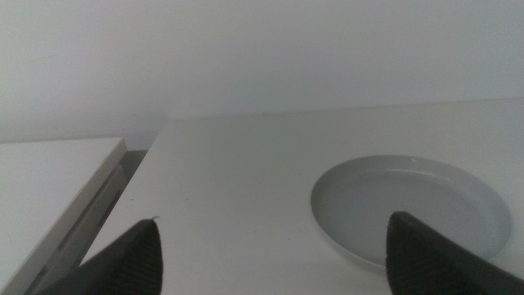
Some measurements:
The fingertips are 16.8 cm off the table.
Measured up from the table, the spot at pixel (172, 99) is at 3.7 cm.
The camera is 25.0 cm above the table.
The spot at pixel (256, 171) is 0.0 cm above the table.
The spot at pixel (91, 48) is 13.3 cm above the table.
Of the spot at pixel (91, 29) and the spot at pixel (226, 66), the spot at pixel (91, 29) is higher.
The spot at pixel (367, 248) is 0.0 cm above the table.
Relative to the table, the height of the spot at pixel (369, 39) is 10.9 cm.
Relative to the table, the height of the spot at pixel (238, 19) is 15.7 cm.
